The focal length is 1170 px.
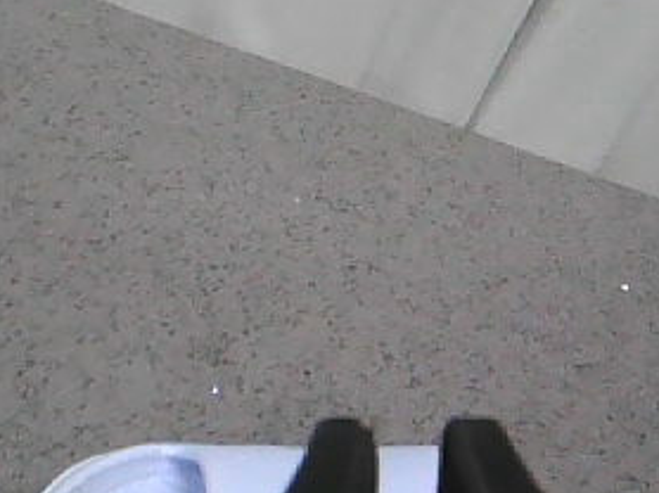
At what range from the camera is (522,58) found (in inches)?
25.74

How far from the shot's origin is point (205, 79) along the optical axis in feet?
1.97

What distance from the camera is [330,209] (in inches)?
22.12

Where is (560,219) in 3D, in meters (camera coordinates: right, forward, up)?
(0.131, 0.653, 0.015)

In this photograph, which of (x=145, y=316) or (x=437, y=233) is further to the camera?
(x=437, y=233)

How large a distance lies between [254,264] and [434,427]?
10.4 centimetres

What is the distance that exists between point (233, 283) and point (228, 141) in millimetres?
99

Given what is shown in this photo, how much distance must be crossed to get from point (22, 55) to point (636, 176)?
0.38 m

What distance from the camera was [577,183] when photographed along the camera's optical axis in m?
0.69

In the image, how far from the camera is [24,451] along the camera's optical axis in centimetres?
39.3

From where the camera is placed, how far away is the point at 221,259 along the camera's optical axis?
0.50m

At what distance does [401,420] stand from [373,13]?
0.811ft

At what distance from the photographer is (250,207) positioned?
0.54 m

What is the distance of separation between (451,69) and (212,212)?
199 millimetres

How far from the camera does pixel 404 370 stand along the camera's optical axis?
50.0cm

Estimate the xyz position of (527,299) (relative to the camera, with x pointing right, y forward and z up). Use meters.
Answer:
(0.099, 0.580, -0.027)

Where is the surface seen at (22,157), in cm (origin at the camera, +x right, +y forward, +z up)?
(-12.7, 49.6, 3.7)

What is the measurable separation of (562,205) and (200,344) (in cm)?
28.2

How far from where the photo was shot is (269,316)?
19.22 inches
